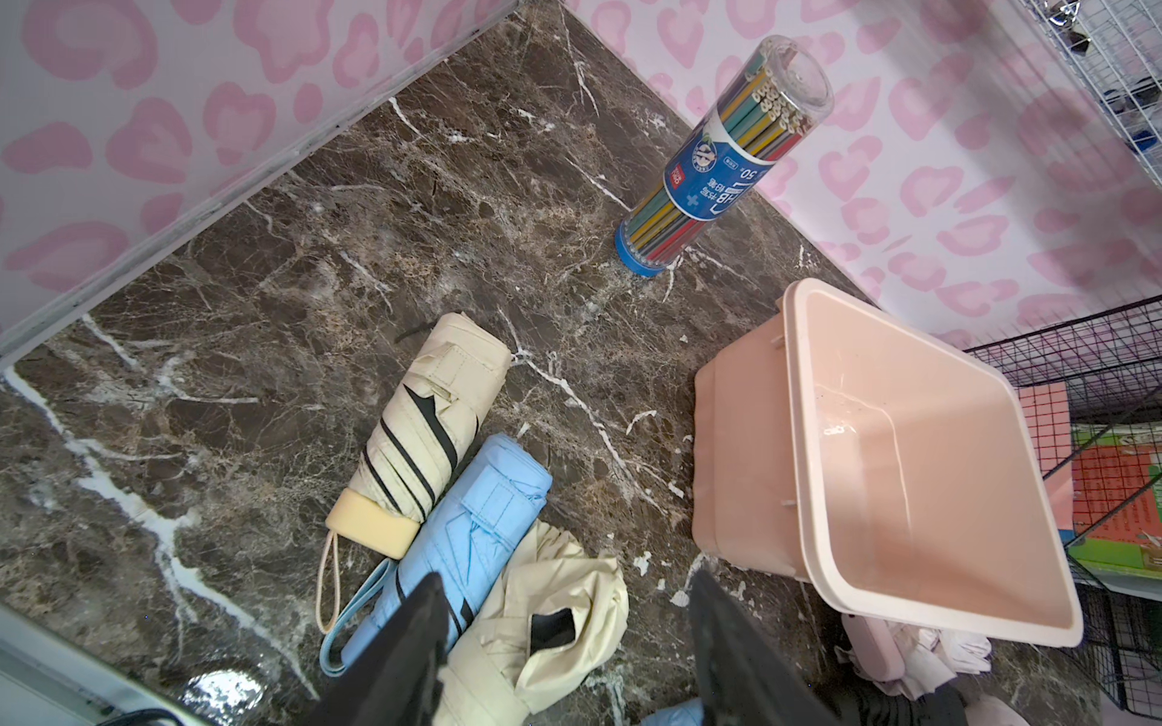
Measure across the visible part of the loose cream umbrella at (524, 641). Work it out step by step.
Physical size ≈ 7.3 cm
Opposite edges: (478, 612), (583, 678)
Size in pixels = √((583 − 478)² + (678 − 612)²) = 124 px
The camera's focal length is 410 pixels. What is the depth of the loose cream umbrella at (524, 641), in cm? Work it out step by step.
Distance = focal length × physical size ÷ size in pixels = 410 × 7.3 ÷ 124 = 24.1 cm
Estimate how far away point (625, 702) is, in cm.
30.8
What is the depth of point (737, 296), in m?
0.49
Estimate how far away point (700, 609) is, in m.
0.09
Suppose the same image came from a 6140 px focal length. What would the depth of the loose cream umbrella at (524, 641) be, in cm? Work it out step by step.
Distance = focal length × physical size ÷ size in pixels = 6140 × 7.3 ÷ 124 = 361.5 cm
